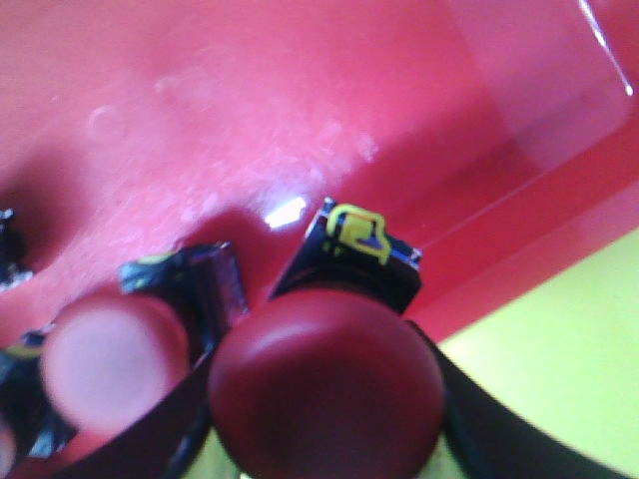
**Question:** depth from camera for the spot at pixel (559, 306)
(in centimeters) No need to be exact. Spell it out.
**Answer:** nineteen centimetres

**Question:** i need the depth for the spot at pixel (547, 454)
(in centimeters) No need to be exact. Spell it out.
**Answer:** six centimetres

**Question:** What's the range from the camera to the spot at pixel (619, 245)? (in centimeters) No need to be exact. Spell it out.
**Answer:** nineteen centimetres

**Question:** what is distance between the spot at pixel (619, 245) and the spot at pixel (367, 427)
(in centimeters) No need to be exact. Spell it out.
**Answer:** sixteen centimetres

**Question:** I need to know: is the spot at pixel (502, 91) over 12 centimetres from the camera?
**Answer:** yes

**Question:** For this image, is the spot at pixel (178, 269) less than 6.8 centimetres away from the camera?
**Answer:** no

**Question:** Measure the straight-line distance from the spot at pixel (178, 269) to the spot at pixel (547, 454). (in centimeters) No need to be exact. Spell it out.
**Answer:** twelve centimetres

